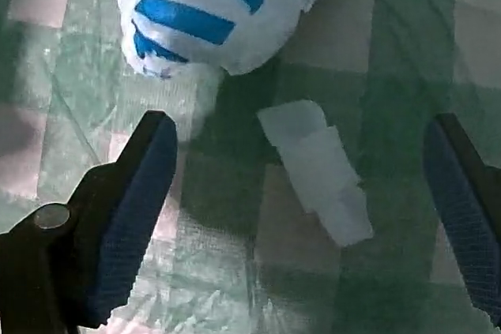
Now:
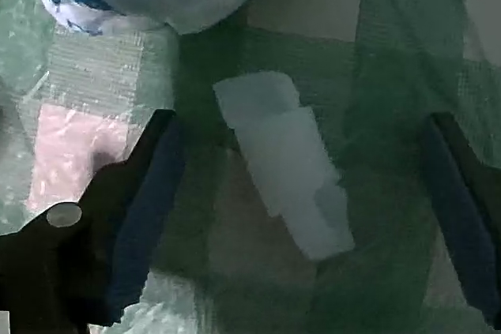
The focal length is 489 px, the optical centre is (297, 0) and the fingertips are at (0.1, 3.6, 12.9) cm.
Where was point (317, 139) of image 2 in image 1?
[340, 151]
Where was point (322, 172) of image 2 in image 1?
[345, 176]
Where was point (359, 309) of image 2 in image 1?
[376, 286]
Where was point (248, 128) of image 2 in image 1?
[287, 145]
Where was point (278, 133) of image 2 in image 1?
[310, 148]
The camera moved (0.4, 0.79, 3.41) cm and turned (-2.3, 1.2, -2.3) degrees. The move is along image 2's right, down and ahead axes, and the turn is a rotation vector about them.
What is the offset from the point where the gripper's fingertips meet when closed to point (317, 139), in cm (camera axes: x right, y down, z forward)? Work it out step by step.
In image 1: (340, 151)
Lens distortion: small
Corrected for the turn = (340, 151) rotated by (2.3, -1.2, 2.3) degrees = (324, 131)
Parallax in y = 131 − 139 = -8 px, too small to triangulate
Estimated depth ≈ 11.2 cm
Right of the camera = (x − centre x) × depth ÷ focal length = (317 − 297) × 11.2 ÷ 489 = 0.5 cm
Down from the camera = (y − centre y) × depth ÷ focal length = (139 − 0) × 11.2 ÷ 489 = 3.2 cm
From the fingertips = (right, down, depth) − fingertips = (0.5, 3.2, 11.2) − (0.1, 3.6, 12.9) = (0.4, -0.4, -1.7) cm
Is that point where the fingertips would close? yes
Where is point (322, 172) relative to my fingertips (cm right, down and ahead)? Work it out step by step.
In image 1: (345, 176)
Lens distortion: too large to triangulate
Estimated depth ≈ 10.9 cm
Right of the camera ≈ 0.6 cm
Down from the camera ≈ 4.0 cm
From the fingertips = (right, down, depth) − fingertips = (0.6, 4.0, 10.9) − (0.1, 3.6, 12.9) = (0.5, 0.4, -2.0) cm
Is that point where the fingertips would close? yes
